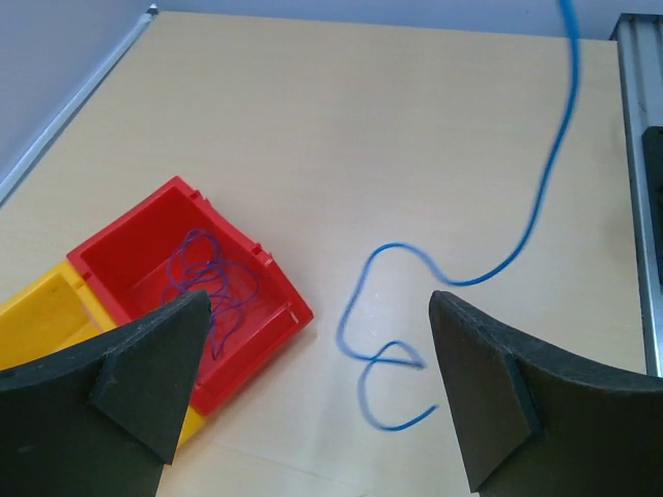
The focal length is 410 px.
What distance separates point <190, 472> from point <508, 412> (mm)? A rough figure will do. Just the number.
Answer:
318
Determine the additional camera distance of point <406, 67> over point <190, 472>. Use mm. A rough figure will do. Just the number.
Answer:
231
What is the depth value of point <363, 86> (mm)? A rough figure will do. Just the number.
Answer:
545
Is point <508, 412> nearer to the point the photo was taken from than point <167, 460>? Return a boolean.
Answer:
True
